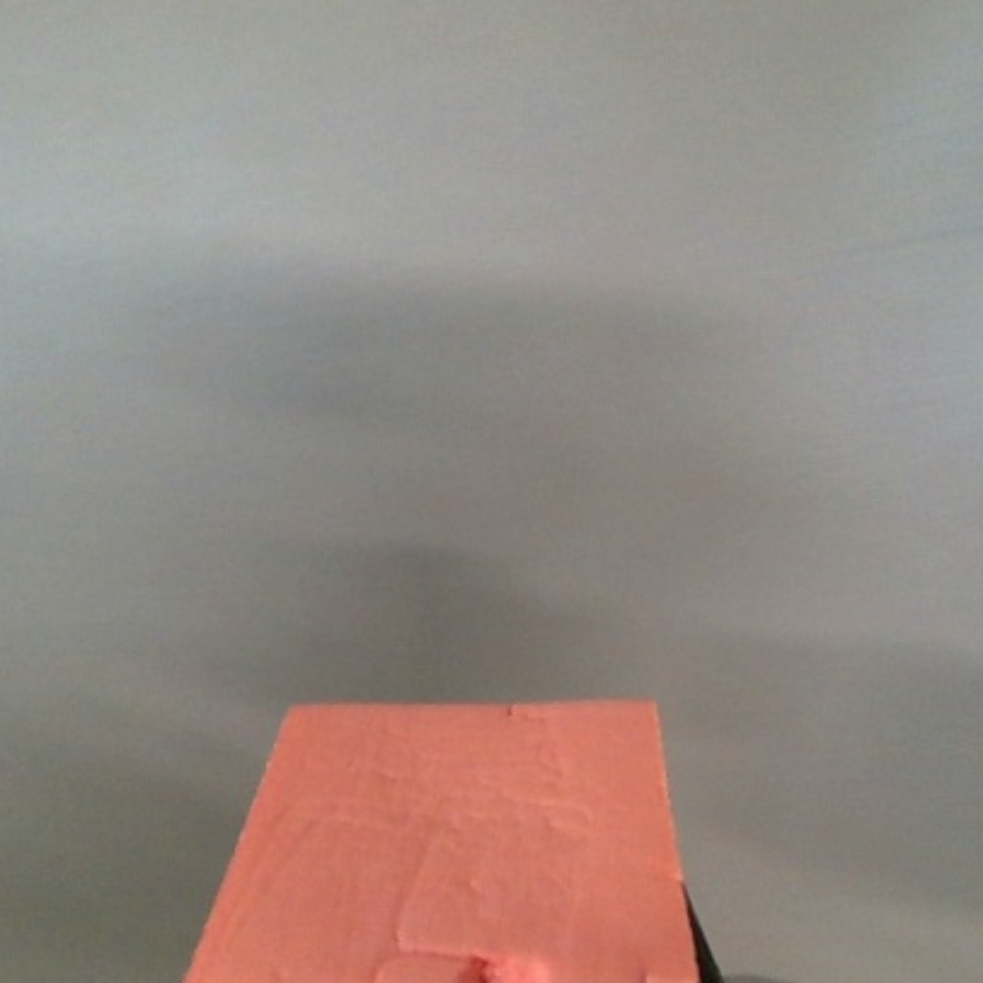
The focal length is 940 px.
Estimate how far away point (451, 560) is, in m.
0.289
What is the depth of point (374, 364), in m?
0.279
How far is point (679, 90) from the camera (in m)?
0.242
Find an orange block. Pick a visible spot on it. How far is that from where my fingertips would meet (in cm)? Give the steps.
Where the fingertips would meet: at (472, 923), depth ≈ 16.4 cm
Orange block: at (444, 967), depth ≈ 11.6 cm
Forward = object depth - fingertip depth = 11.6 - 16.4 = -4.8 cm
Right of the fingertips ≈ 0.0 cm
Down from the fingertips ≈ -1.2 cm
Straight-line distance = √(forward² + right² + down²) = √((-4.8)² + 0.0² + (-1.2)²) = 4.9 cm
